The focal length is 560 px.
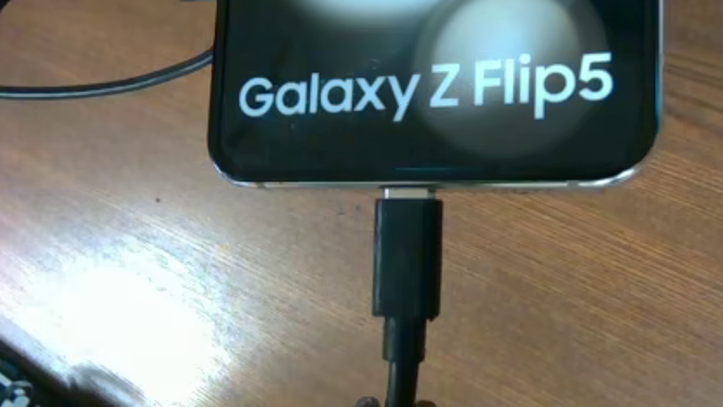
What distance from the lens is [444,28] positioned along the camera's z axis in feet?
0.287

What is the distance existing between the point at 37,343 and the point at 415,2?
0.463 metres

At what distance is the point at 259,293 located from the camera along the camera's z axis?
371 millimetres

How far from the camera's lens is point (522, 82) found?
0.082 metres

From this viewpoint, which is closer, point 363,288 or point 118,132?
point 363,288

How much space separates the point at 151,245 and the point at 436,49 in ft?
1.196

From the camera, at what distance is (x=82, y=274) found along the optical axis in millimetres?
435

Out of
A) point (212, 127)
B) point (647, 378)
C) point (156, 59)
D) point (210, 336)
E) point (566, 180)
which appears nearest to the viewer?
point (566, 180)

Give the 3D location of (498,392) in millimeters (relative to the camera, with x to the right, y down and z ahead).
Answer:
(76, 105, 304)

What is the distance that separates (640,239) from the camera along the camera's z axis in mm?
281

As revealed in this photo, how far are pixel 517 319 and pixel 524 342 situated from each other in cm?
1.3

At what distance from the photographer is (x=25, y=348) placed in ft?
1.483

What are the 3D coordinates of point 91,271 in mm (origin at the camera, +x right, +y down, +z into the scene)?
(-200, 51, 432)

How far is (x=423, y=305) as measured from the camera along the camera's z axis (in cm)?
8.7

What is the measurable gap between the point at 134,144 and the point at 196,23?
0.099m

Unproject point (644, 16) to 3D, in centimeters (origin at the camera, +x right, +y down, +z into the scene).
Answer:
(4.0, -2.6, 7.7)

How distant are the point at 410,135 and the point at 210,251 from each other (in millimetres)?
325

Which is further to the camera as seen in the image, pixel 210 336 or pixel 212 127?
pixel 210 336

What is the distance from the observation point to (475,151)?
83mm

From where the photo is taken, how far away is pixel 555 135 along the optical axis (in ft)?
0.261

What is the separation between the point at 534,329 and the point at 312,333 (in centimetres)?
13.6

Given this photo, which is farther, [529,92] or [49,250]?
[49,250]

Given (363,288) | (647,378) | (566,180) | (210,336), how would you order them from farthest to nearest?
(210,336) > (363,288) > (647,378) > (566,180)
